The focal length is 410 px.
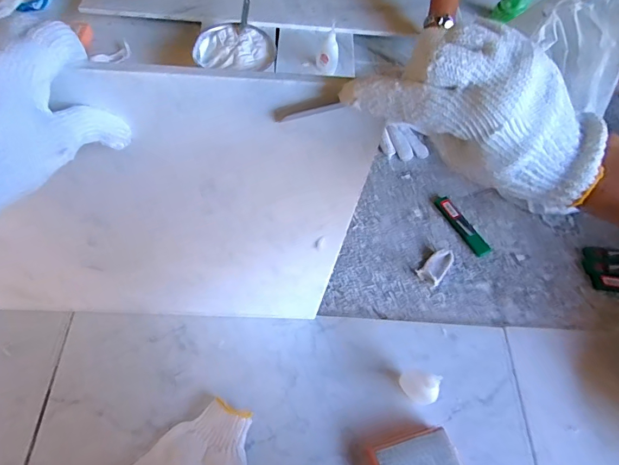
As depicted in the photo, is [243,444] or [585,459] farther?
[585,459]

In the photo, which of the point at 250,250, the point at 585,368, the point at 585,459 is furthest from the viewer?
the point at 585,368

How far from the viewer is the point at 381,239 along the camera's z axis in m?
0.689

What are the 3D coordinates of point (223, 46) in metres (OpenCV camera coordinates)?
(-0.159, -0.342, 0.735)

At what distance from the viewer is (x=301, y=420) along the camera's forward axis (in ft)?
1.748

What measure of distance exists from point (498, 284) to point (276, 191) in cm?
46.4

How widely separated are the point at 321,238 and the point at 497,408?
1.188 feet

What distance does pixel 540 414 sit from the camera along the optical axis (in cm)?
58.0

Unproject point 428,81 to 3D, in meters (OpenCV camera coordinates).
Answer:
(0.066, -0.084, 0.232)

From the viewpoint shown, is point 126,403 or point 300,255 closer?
point 300,255

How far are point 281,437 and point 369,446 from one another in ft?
0.360

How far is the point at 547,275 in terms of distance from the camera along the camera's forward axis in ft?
2.268

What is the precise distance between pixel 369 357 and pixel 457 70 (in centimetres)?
44.6

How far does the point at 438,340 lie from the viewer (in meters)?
0.607

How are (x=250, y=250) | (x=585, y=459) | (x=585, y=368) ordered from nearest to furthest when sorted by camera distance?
(x=250, y=250) → (x=585, y=459) → (x=585, y=368)

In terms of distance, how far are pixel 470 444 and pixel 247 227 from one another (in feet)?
1.339

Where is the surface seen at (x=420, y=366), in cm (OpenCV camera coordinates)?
(14.8, 18.1, 58.3)

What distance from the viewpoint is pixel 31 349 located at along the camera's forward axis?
52.5 cm

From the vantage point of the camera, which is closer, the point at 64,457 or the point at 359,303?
the point at 64,457

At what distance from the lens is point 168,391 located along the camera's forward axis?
1.750 feet

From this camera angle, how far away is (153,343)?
559 millimetres

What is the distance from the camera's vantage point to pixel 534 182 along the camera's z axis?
25.9 centimetres

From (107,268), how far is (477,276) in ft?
1.769
